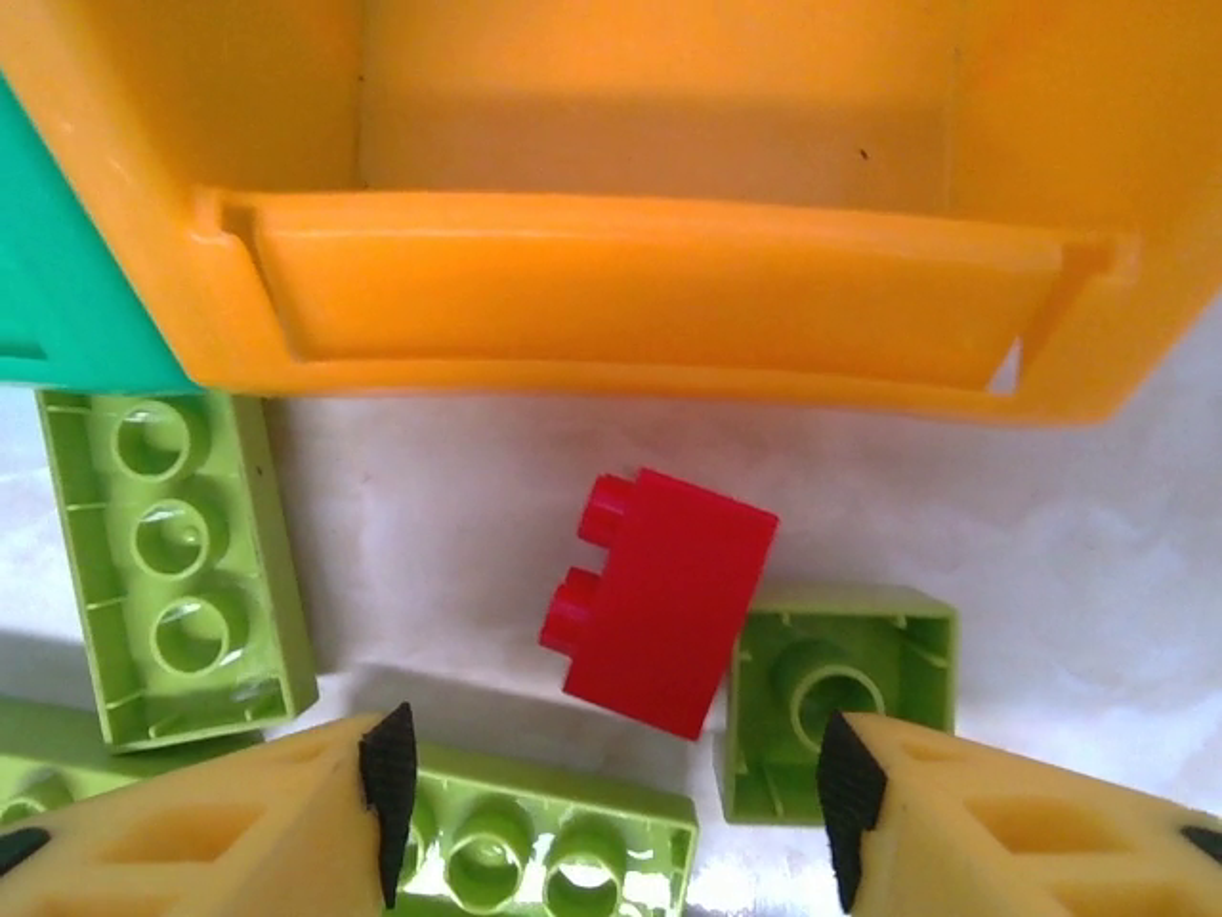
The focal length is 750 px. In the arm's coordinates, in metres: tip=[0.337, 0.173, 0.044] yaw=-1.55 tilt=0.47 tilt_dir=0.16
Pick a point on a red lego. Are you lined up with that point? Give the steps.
Red lego: at (669, 602)
Where the gripper would land: (618, 738)
Offset right in the image ≈ 0.007 m
Offset up in the image ≈ 0.018 m
Image right, in the arm's axes = (cos(yaw), sin(yaw)) = (cos(-1.55), sin(-1.55)) = (0.021, -1.000)
Image up, in the arm's axes = (-sin(yaw), cos(yaw)) = (1.000, 0.021)
Move = offset right · image right + offset up · image up = 0.007 · (0.021, -1.000) + 0.018 · (1.000, 0.021) = (0.018, -0.007) m
Target = tip + move = (0.337, 0.173) + (0.018, -0.007) = (0.355, 0.166) m
Distance to move = √(0.018² + (-0.007)²) = 0.019 m
Lined up (within 0.02 m)? 0.019 < 0.02, so yes
